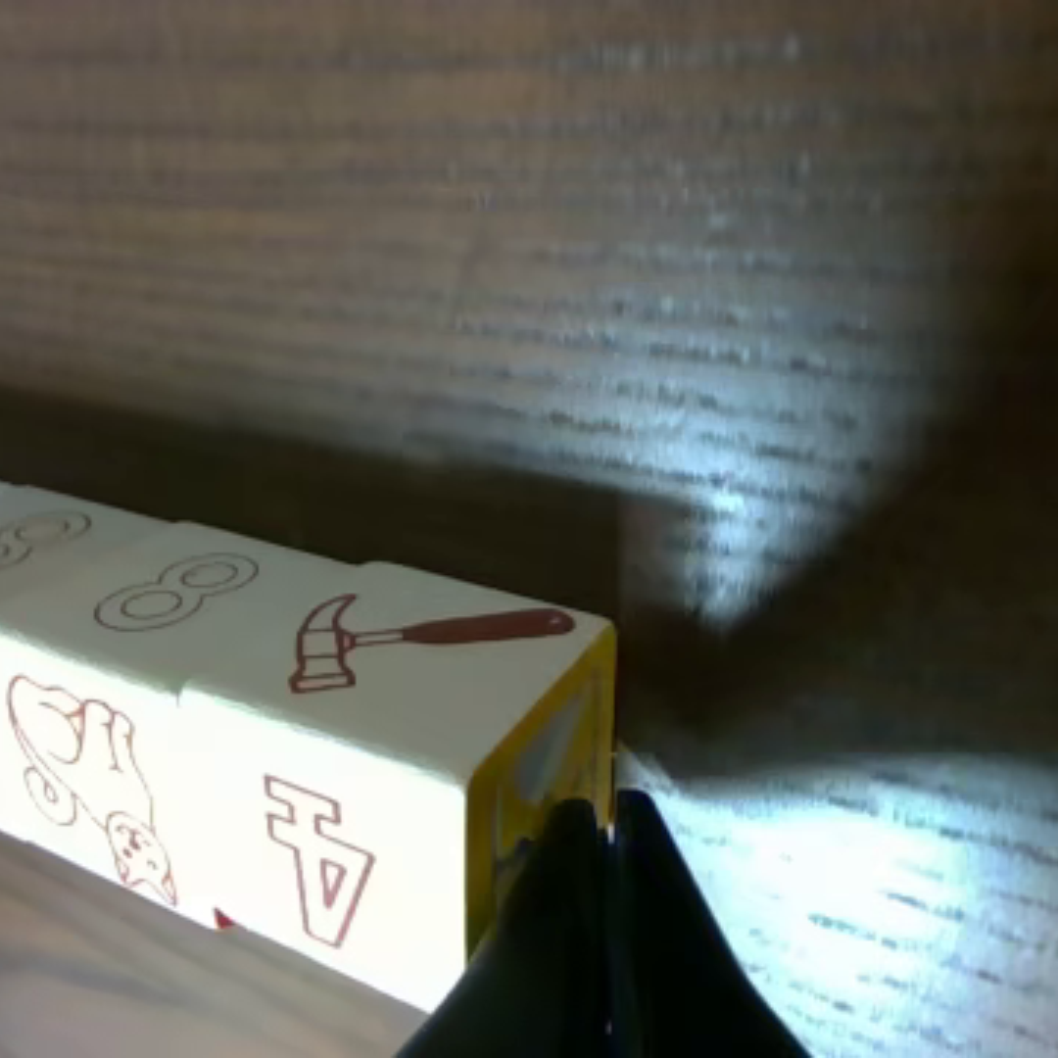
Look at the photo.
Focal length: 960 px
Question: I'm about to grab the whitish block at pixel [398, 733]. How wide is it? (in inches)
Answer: 1.3 inches

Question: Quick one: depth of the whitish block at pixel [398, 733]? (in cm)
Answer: 7.9 centimetres

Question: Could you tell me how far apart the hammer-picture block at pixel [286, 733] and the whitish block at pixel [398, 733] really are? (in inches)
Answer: 0.4 inches

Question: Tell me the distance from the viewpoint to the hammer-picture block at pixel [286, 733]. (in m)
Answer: 0.081 metres

